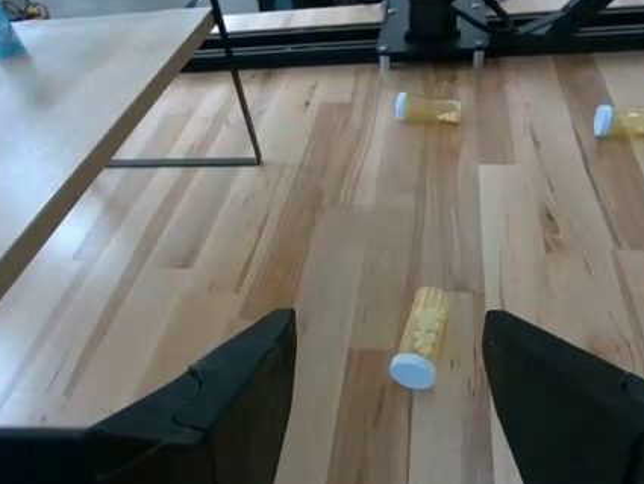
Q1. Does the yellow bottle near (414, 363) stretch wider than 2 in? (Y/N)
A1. N

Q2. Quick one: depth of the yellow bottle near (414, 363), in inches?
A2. 10.9 in

